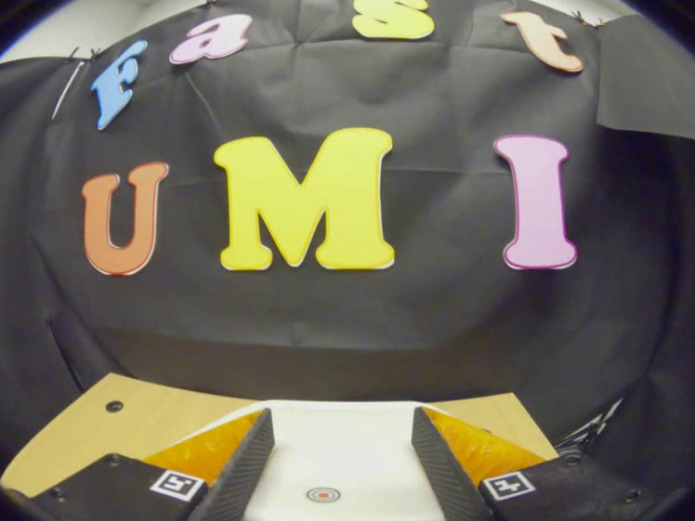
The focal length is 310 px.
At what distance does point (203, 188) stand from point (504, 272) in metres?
0.641

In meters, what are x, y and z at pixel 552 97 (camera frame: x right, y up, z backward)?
(0.449, 0.424, -0.434)

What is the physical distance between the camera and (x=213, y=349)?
0.601 meters

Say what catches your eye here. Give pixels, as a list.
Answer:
- white lid (338, 470)

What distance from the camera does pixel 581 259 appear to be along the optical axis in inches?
18.84

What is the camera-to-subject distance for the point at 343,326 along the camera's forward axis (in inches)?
22.76

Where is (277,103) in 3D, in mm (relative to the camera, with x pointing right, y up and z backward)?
(-143, 375, -525)

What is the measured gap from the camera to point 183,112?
1.772 feet

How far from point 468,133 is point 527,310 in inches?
16.45

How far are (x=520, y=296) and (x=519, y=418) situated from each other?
317 mm

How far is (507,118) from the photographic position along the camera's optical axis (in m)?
0.472

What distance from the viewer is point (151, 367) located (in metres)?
0.626

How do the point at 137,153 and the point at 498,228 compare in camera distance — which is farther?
the point at 137,153

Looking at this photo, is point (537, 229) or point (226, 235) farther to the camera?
point (226, 235)

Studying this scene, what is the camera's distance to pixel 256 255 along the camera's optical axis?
578 millimetres

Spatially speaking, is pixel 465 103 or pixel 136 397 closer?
pixel 465 103

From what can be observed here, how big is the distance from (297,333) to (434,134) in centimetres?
52.8

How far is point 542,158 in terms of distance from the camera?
460mm
